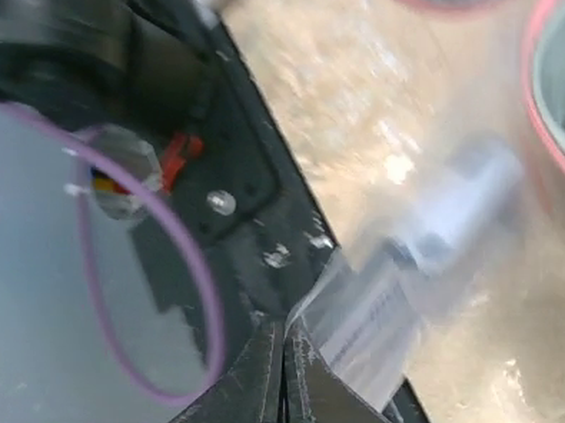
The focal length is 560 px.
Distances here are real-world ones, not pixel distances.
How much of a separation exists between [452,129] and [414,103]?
0.03 m

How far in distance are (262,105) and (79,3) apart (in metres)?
0.12

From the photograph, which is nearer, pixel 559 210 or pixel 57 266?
pixel 559 210

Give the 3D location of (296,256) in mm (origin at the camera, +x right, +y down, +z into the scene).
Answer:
(8, 26, 313)

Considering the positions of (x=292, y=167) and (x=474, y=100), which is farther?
(x=292, y=167)

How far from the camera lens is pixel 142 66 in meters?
0.31

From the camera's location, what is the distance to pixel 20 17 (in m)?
0.24

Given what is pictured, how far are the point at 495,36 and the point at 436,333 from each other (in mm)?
145

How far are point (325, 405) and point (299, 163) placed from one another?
246 millimetres

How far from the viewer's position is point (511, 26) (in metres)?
0.27

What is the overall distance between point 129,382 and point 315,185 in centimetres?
18.1

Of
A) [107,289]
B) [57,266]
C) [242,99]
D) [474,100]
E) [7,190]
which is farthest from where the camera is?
[7,190]

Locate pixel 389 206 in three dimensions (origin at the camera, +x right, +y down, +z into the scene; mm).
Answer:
(54, -2, 287)

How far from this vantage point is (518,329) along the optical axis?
0.24 metres

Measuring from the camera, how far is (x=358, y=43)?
31.6 cm

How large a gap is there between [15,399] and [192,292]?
0.20 metres

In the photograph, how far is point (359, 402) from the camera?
0.289 ft

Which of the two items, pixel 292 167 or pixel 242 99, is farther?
pixel 242 99

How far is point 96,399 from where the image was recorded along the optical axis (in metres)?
0.38

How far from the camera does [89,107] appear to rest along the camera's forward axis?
28.5 cm

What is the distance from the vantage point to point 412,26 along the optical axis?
0.983 feet

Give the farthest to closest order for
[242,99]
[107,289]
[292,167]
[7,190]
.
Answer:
[7,190] > [107,289] > [242,99] > [292,167]

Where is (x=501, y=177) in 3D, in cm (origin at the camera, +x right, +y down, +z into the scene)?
(9.7, -1.5, 25.1)
